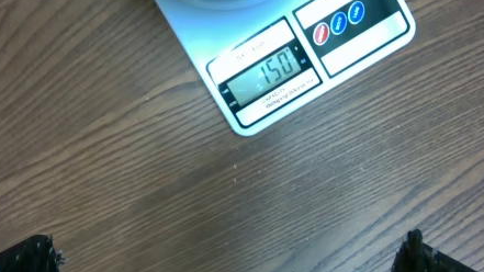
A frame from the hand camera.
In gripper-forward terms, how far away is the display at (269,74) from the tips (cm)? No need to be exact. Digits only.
18
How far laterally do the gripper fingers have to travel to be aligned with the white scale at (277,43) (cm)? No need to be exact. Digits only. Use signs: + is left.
-3
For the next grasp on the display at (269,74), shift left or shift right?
right
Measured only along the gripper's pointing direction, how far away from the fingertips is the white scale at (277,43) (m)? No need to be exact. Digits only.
0.19
